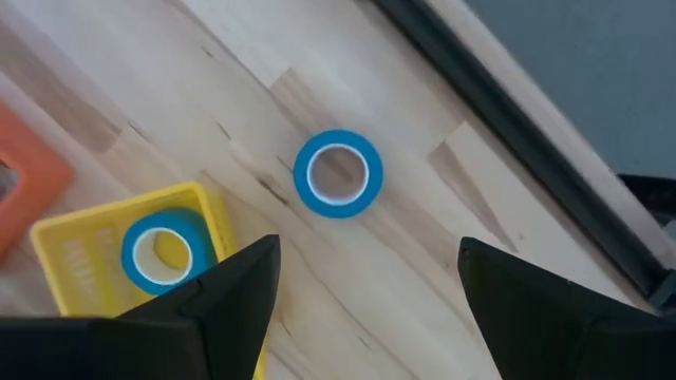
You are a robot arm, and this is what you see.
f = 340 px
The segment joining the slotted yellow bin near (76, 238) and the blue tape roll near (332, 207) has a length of 17.4 cm.
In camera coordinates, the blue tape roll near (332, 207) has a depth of 23.5 cm.
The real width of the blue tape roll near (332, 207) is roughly 6.0 cm.
